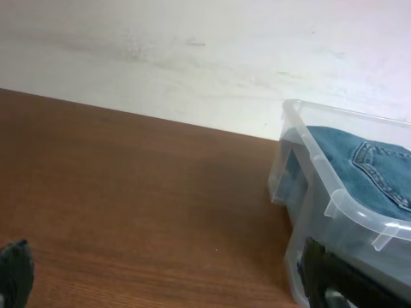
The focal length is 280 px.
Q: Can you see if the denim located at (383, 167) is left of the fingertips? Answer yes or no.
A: no
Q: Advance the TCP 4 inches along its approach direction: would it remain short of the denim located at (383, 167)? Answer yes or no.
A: yes
